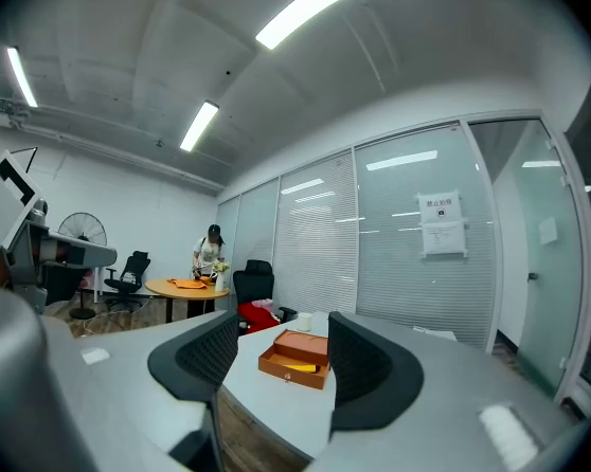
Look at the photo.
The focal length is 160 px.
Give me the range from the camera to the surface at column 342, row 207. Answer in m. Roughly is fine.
1.5
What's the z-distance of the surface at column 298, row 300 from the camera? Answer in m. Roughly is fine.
1.6
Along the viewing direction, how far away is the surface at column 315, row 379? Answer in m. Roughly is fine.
0.4
